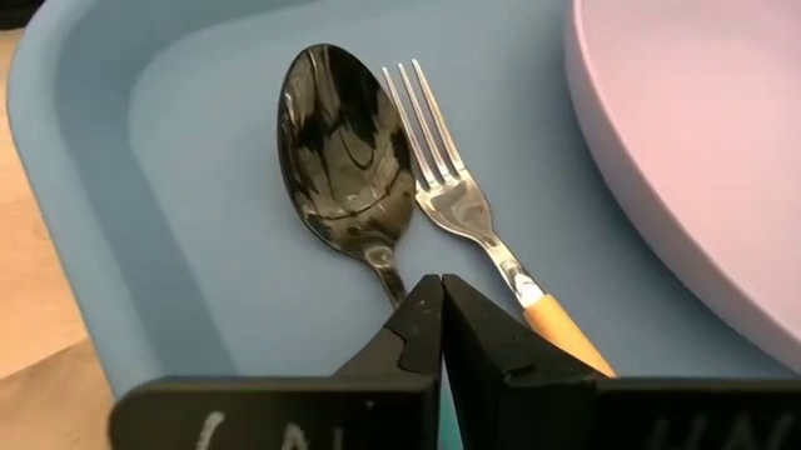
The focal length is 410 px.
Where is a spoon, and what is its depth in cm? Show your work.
Pixel: (343, 145)
Opposite edges: (287, 186), (410, 167)
Size in pixels = sqrt((410 - 287)^2 + (186 - 167)^2) = 124 px
Actual size: about 3.9 cm
Distance = focal length * actual size / size in pixels = 410 * 3.9 / 124 = 12.9 cm
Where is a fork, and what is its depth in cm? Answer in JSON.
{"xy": [448, 194], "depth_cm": 13.7}
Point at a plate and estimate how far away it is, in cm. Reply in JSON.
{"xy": [685, 68], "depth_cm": 19.1}
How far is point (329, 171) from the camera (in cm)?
12.5
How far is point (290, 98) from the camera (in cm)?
12.3
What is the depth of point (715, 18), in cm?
20.6
